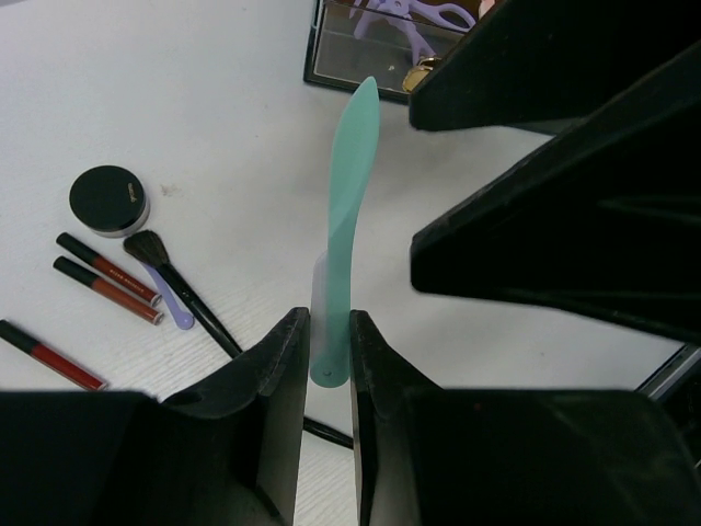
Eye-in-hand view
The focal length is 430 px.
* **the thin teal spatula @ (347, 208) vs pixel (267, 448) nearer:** pixel (267, 448)
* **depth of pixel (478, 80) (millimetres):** 134
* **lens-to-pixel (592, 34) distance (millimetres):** 123
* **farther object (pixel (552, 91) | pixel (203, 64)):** pixel (203, 64)
